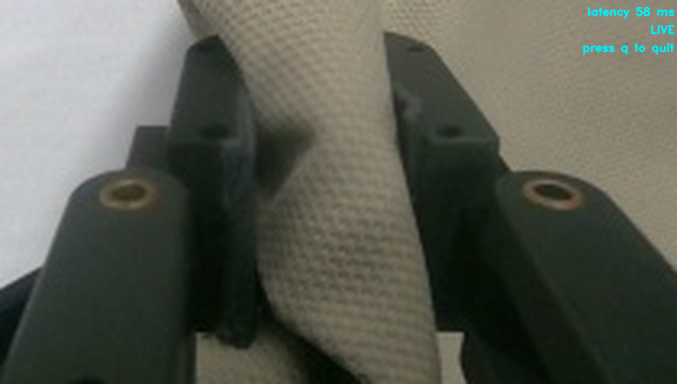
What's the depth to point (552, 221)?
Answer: 74 mm
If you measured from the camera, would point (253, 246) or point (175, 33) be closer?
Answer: point (253, 246)
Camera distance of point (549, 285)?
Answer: 66 mm
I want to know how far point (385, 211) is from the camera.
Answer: 84 mm
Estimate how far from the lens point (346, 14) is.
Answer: 94 mm
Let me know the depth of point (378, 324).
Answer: 84 mm
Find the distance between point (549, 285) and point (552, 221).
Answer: 10 mm
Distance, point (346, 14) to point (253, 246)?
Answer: 34 mm
